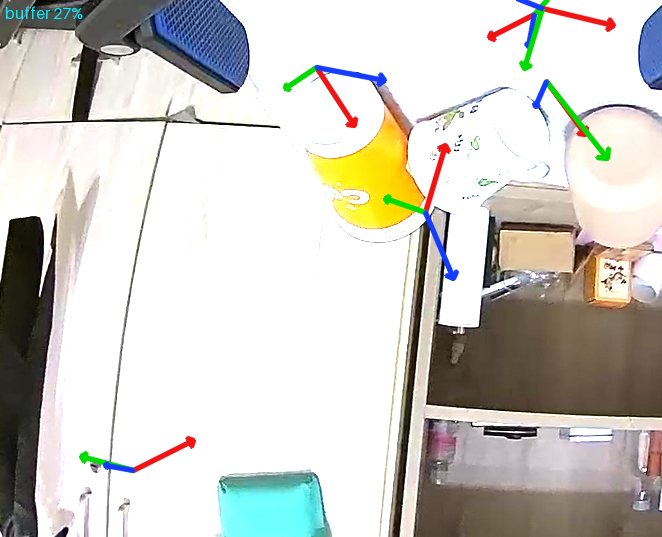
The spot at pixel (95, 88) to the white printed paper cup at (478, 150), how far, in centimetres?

77.3 centimetres

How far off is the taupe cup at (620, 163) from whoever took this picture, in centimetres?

35.0 centimetres

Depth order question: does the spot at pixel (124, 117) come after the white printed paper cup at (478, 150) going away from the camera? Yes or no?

Yes

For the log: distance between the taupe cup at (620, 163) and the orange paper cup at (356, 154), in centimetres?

17.3 centimetres

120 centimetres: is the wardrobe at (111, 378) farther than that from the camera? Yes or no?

No

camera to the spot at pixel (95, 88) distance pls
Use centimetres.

93.0 centimetres

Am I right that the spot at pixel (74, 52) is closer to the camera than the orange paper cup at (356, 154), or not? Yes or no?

No

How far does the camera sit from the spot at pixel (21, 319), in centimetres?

73.1 centimetres

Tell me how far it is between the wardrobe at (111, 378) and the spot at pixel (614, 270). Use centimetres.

80.8 centimetres

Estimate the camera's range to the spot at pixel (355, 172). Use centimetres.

41.3 centimetres

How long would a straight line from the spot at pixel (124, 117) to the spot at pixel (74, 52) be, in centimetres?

20.9 centimetres

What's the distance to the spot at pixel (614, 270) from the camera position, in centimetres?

93.7 centimetres

